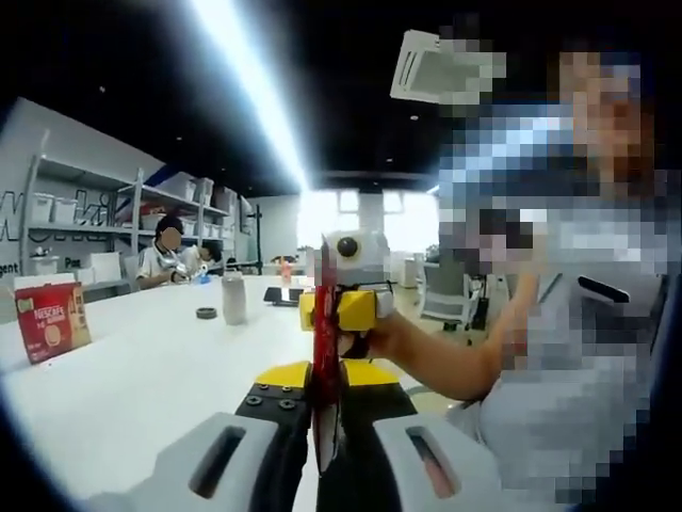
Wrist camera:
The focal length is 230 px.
Question: between pixel (417, 113) and the metal bottle at (232, 299) which is further from camera
Answer: Pixel (417, 113)

Question: how far between the metal bottle at (232, 299) and the red coffee pouch at (324, 368)
No need to be exact.
Answer: 62 centimetres

Question: How far does the camera sit from pixel (390, 155)? No need to be exact.
Answer: 349 centimetres

Question: Of the two, pixel (341, 186) and the red coffee pouch at (324, 368), which is closest to the camera?
Answer: The red coffee pouch at (324, 368)

Question: What distance separates pixel (322, 161) from the camera? No need to be exact.
Answer: 375 centimetres

